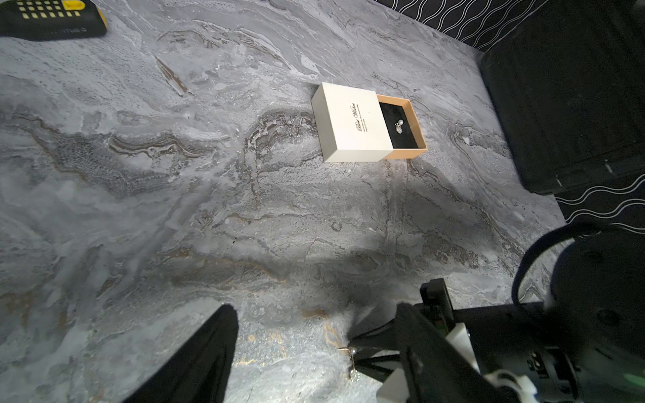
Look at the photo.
> Is it point (x=437, y=32) or point (x=178, y=200) that's farther from the camera?
Point (x=437, y=32)
> Is it point (x=492, y=324) or point (x=563, y=223) that's farther from the camera?
Point (x=563, y=223)
> Is it point (x=92, y=21) or point (x=130, y=279) that's farther from the camera?
Point (x=92, y=21)
> Find the distance between point (x=100, y=135) and the camera. Report lengths in metres.
0.202 m
> What's the as-the-crow-flies distance from point (x=492, y=324) to point (x=130, y=279)? Report lengths in metres.
0.294 m
> Please give distance of point (x=563, y=223) from point (x=100, y=135). Report lengths in metres.
0.862 m
